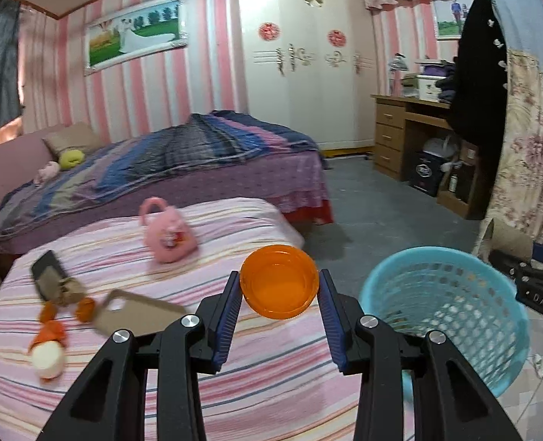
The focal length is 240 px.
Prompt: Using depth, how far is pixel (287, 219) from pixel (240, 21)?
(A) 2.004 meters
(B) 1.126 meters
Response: (A)

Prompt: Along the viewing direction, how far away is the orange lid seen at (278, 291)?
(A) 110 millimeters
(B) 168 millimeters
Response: (A)

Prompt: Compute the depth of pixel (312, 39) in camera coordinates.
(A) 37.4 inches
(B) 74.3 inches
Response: (B)

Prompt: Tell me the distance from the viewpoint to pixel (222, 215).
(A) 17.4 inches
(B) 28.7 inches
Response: (A)

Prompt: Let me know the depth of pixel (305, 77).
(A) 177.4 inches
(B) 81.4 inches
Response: (B)

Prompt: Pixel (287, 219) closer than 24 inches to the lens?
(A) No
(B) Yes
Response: (A)

